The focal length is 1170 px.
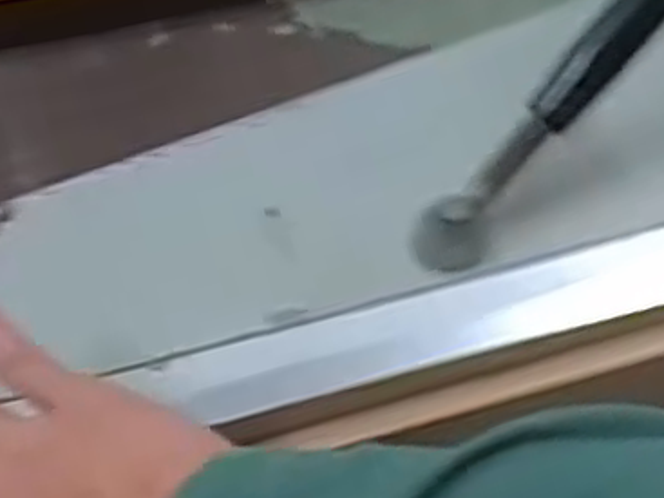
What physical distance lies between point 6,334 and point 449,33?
310 millimetres

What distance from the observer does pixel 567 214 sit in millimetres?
528

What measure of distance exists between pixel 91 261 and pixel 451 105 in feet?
0.585

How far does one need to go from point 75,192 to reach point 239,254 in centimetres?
8.2

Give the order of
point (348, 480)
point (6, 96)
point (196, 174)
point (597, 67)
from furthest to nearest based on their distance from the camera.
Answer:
point (6, 96) → point (196, 174) → point (597, 67) → point (348, 480)

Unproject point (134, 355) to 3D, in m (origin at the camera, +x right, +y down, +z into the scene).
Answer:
(-0.079, 0.042, 0.489)

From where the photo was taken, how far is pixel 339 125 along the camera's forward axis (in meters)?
0.548

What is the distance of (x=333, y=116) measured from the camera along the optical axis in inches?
21.72

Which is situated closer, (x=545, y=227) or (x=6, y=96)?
(x=545, y=227)

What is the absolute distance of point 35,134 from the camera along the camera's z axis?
2.062 feet

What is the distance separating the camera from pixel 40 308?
19.75 inches

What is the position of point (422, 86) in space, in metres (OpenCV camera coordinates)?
(0.044, -0.079, 0.562)

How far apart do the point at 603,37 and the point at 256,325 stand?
19.0cm

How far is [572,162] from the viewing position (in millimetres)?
532

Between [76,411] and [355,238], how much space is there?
0.151m

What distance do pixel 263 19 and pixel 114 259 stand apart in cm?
20.6

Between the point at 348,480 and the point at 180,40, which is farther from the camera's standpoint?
the point at 180,40

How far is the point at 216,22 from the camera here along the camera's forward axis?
2.180 ft

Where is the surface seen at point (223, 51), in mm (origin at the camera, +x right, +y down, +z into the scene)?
(-59, -109, 651)

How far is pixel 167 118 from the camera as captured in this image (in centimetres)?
63.1

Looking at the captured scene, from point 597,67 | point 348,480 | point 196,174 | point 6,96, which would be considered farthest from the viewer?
point 6,96

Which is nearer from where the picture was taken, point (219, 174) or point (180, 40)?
point (219, 174)

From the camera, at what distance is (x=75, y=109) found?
63.6 cm
